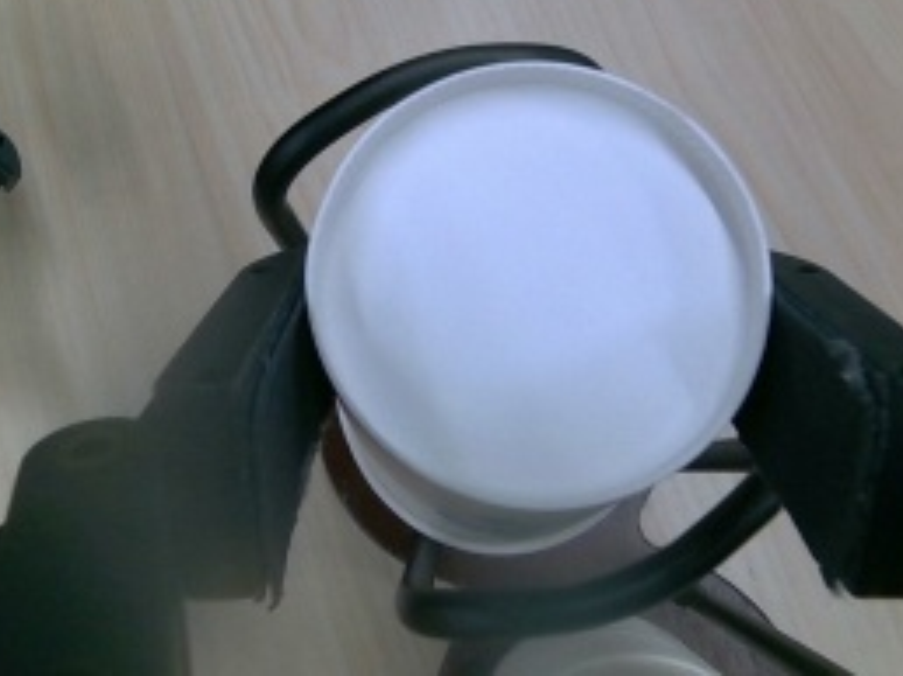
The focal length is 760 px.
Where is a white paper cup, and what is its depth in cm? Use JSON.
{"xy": [540, 264], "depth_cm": 8.5}
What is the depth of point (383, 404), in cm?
8.0
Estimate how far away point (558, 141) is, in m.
0.09
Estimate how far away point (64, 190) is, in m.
0.26
